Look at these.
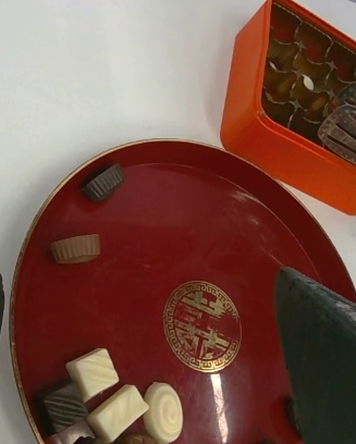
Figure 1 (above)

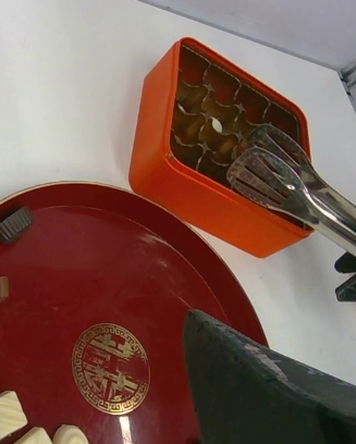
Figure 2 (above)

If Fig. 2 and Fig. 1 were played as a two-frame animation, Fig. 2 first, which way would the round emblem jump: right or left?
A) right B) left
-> A
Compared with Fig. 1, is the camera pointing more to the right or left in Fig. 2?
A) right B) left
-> A
